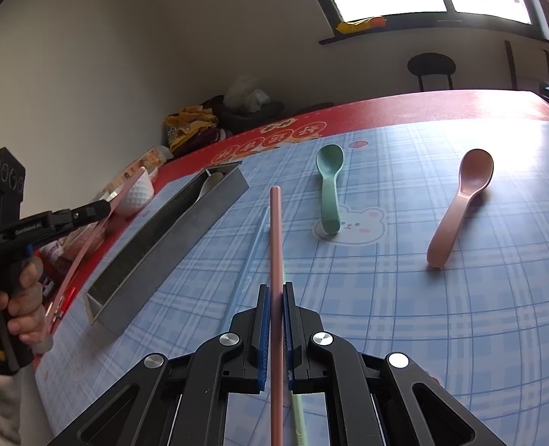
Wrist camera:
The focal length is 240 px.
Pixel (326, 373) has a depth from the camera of 6.6 centimetres.
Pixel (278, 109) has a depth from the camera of 111.3 centimetres.
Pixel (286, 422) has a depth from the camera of 10.1 centimetres.
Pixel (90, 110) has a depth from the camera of 70.8 centimetres.
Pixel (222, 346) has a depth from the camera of 7.2 centimetres.
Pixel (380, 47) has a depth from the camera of 85.1 centimetres.
